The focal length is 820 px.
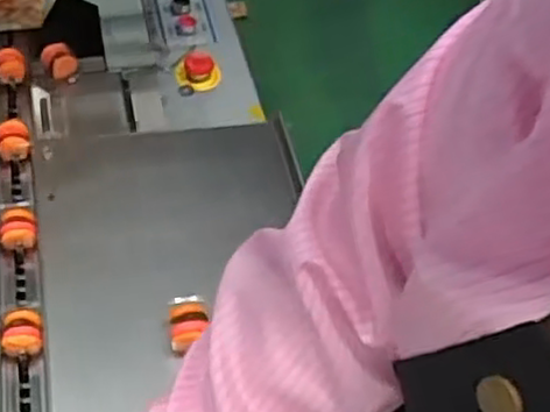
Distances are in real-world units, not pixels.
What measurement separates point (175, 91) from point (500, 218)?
781 mm

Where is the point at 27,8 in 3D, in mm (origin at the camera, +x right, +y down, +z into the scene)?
(-239, -193, 757)

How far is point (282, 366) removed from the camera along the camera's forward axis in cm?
41.4

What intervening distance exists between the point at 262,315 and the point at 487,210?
16.1 cm

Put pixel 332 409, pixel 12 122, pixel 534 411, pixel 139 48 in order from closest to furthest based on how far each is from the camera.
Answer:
pixel 534 411 → pixel 332 409 → pixel 12 122 → pixel 139 48

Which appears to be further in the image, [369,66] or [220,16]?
[369,66]

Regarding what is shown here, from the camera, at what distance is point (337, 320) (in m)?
0.400

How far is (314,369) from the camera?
40.8 cm

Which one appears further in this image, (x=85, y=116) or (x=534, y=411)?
(x=85, y=116)

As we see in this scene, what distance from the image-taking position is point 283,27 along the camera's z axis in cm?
212.2

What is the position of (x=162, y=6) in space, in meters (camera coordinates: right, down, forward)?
(-0.154, -0.276, 1.107)

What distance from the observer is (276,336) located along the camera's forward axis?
41.6cm

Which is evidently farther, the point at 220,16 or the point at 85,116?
the point at 220,16

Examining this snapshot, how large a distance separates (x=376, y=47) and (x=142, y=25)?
1.285 meters

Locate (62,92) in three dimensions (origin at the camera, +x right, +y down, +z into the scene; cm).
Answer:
(-21.3, -11.4, 79.5)

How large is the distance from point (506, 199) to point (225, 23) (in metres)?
0.817

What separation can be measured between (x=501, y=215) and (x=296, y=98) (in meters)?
1.874

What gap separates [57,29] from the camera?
0.871 meters

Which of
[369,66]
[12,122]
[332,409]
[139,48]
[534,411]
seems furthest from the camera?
[369,66]

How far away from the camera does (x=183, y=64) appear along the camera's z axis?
1041 mm

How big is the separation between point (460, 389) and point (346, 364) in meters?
0.110

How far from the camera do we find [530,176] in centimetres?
26.3

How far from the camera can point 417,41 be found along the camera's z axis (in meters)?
2.284
